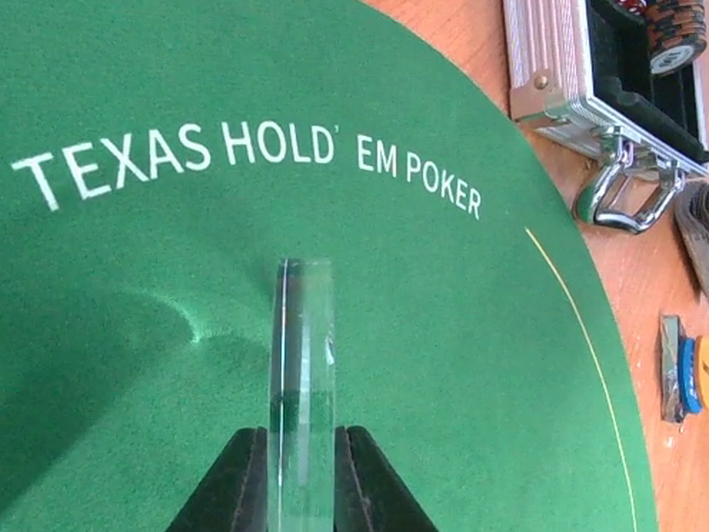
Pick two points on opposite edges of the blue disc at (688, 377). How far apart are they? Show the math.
Actual span ≈ 4.6 cm
Opposite edges: (684, 339), (692, 412)
Span in pixels = √((692 − 684)² + (412 − 339)²) = 73 px
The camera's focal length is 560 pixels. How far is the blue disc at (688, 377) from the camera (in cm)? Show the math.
Distance = focal length × actual span ÷ span in pixels = 560 × 4.6 ÷ 73 = 35.3 cm
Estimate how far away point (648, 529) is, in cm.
31.3
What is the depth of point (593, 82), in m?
0.22
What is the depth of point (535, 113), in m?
0.23
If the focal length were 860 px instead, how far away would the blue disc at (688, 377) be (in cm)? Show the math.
Distance = focal length × actual span ÷ span in pixels = 860 × 4.6 ÷ 73 = 54.2 cm
